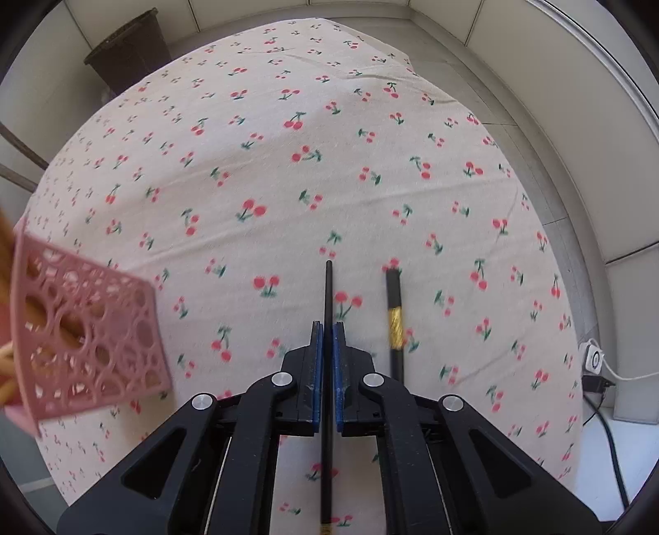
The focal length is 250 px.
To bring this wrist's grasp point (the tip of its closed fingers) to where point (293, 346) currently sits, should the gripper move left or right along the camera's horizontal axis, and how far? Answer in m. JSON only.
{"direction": "left", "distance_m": 0.019}

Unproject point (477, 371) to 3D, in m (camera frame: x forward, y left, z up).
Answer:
(0.121, -0.086, -0.059)

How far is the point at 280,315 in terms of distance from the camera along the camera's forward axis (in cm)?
12.9

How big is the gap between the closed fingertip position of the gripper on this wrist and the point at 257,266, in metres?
0.05

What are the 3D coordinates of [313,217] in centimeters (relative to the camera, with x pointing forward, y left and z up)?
(14.0, 0.9, 2.9)

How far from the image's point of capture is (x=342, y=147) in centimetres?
14.8

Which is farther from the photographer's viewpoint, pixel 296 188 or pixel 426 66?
pixel 426 66

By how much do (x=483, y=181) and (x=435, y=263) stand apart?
0.256ft

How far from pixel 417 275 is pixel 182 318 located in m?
0.14

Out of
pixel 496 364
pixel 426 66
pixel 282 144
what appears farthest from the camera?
pixel 426 66

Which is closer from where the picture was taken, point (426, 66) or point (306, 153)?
point (306, 153)

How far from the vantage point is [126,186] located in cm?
14.1

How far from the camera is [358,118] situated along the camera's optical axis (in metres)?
0.15

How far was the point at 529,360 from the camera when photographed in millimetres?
120

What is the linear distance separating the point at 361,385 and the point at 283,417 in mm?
27

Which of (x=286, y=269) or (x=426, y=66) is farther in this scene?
(x=426, y=66)

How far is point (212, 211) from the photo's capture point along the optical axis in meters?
0.14

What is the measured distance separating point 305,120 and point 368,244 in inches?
3.69

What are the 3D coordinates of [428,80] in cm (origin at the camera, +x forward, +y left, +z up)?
(52.8, -27.7, 53.1)

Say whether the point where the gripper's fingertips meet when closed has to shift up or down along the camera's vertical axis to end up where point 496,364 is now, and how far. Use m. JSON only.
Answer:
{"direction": "down", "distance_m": 0.023}

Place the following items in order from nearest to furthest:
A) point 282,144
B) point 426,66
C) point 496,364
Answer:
point 496,364 → point 282,144 → point 426,66

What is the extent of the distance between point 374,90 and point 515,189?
5.23 inches

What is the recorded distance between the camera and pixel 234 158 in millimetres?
144

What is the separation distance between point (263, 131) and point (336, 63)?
0.336 feet

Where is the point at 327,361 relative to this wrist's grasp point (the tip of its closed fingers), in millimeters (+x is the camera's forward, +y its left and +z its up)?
(-21, 1, -7)

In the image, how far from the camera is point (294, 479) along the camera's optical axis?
0.11 meters

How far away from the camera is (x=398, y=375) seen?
0.12m
